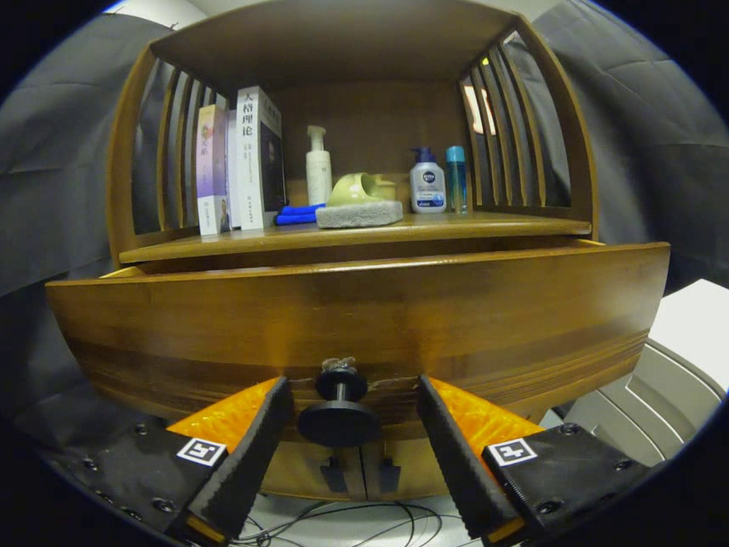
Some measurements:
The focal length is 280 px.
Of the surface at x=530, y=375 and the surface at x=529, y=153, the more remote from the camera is the surface at x=529, y=153.
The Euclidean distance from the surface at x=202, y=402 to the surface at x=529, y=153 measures 19.3 inches.
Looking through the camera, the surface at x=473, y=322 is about 5.6 inches away.
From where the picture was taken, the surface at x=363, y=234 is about 9.0 inches away.
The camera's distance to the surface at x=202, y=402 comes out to 6.0 inches.
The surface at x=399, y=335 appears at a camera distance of 5.6 inches.
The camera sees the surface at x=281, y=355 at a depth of 5.6 inches.
